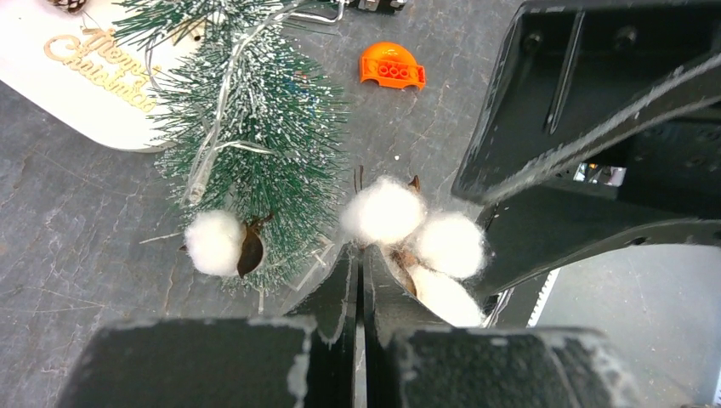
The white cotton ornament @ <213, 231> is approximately 0.029 meters in width.
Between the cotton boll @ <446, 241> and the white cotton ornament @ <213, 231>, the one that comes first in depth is the cotton boll.
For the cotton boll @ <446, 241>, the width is 0.033 meters.
